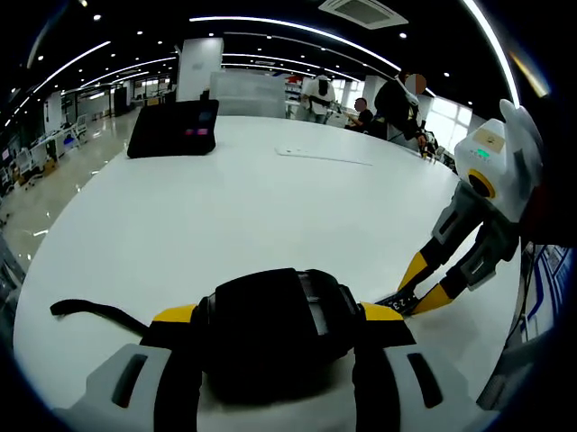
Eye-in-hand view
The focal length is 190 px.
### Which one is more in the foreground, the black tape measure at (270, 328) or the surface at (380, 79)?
The black tape measure at (270, 328).

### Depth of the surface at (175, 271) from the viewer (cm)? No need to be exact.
16 centimeters.

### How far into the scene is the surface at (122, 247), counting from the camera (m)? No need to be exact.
0.16 meters.

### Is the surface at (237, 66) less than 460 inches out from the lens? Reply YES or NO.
YES.

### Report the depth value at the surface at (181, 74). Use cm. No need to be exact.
353 centimeters.

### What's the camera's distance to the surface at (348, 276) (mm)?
189 millimeters.

